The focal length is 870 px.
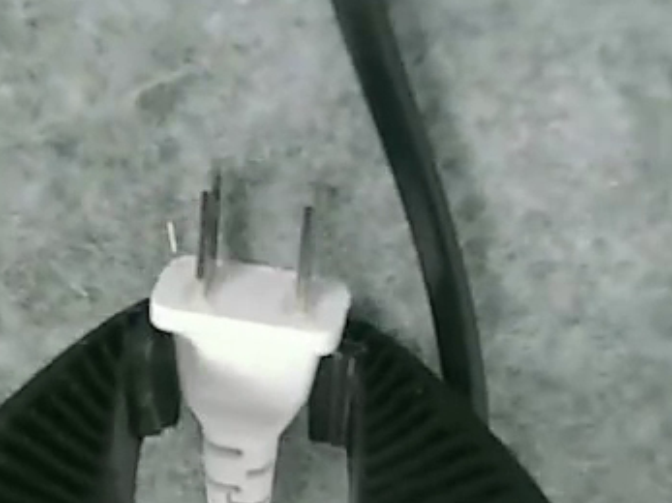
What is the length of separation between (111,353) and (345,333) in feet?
0.100

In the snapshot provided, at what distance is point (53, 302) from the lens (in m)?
0.123

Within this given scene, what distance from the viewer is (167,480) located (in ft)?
0.454

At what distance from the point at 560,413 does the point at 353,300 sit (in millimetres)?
32

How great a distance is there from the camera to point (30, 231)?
118mm

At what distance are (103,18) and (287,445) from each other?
68mm

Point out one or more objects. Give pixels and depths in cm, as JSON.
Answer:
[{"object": "white two-prong plug", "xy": [246, 318], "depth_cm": 10.8}]

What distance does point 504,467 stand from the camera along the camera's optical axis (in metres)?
0.098

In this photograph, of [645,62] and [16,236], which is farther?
[16,236]

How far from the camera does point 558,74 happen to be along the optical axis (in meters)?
0.099

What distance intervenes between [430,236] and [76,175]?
0.153ft

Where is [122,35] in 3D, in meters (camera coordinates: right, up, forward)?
(-0.026, 0.026, 0.102)

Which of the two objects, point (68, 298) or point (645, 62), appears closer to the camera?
point (645, 62)

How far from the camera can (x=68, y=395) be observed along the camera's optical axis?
0.104m

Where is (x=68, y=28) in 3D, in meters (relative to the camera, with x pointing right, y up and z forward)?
(-0.032, 0.027, 0.103)

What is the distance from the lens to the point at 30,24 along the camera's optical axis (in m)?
0.103

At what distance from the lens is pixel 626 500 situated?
0.419 ft
